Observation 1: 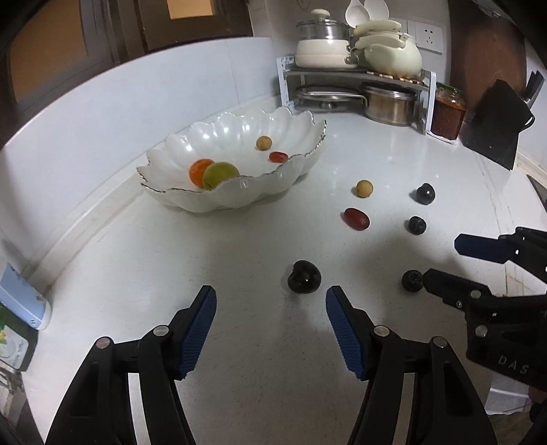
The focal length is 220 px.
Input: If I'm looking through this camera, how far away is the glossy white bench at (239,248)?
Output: 22.7 cm
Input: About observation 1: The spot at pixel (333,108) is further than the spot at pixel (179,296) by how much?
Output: 38.0 cm
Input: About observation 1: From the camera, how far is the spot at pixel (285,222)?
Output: 24.5 cm
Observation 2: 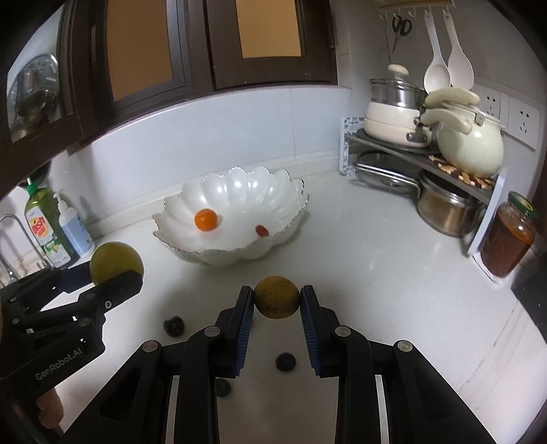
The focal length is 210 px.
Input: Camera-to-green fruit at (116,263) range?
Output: 12.0 cm
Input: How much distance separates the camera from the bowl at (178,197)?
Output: 41.3 cm
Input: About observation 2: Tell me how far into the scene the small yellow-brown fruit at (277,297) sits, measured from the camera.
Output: 11.2 cm
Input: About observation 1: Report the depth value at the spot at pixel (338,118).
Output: 50.1 cm
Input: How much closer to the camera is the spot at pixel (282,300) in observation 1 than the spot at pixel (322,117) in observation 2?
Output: 31.5 cm
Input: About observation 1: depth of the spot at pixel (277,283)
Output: 19.0 cm
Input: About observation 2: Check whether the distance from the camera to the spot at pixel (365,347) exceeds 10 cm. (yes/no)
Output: no
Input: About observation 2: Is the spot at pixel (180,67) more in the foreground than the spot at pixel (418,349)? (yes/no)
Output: no
